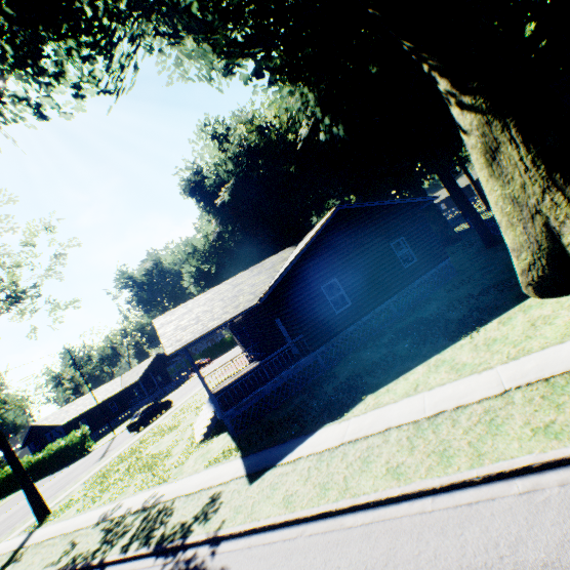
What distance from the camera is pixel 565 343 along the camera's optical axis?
284 inches

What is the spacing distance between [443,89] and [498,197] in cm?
383

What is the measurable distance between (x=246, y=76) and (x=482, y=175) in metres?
14.3

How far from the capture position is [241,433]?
46.6 feet

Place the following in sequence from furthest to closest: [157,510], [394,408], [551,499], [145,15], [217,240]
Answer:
[217,240]
[145,15]
[157,510]
[394,408]
[551,499]

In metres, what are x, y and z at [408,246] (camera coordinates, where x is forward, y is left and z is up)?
(18.55, -6.98, 2.21)

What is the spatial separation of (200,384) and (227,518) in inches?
1286

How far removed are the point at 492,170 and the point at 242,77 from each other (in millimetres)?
14685

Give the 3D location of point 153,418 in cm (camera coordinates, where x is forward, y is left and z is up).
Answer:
(3247, 1292, -1306)

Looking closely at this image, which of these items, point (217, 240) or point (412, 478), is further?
point (217, 240)

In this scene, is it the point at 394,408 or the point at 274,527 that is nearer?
the point at 274,527

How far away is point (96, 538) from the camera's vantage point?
11893 mm

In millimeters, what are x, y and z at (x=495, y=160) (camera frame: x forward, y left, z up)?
(9732, -6288, 3735)

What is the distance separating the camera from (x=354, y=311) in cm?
1679

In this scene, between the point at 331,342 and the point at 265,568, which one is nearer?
the point at 265,568

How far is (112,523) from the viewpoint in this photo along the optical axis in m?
12.5

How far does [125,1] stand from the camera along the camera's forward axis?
14527 millimetres

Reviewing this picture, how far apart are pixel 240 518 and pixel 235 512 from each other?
437mm

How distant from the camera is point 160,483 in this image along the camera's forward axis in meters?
14.0

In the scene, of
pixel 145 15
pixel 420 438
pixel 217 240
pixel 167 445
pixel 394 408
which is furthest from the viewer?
pixel 217 240

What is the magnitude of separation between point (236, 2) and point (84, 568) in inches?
1013

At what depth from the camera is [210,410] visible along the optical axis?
17.0 meters

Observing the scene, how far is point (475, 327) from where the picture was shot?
428 inches
